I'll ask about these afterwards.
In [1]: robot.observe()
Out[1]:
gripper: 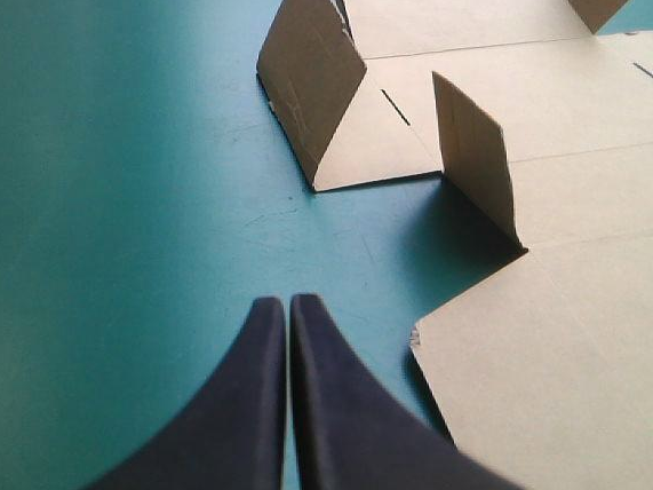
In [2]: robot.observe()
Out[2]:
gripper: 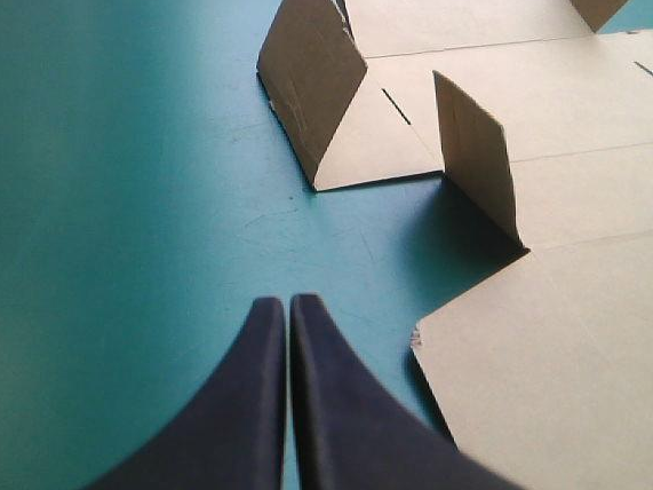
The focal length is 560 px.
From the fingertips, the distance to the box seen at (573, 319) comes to 27 centimetres.
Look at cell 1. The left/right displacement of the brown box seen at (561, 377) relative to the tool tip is 14 centimetres right.
